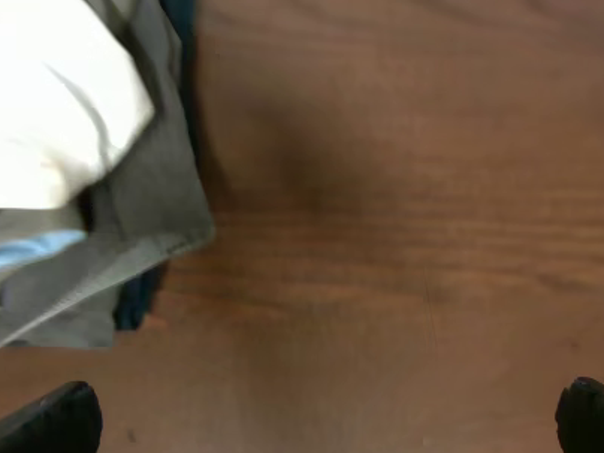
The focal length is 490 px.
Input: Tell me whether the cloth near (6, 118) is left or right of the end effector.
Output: In the photo, the cloth near (6, 118) is found to the left of the gripper.
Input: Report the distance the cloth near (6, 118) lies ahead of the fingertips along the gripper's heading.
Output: The axial distance from the jaws to the cloth near (6, 118) is 140 mm.
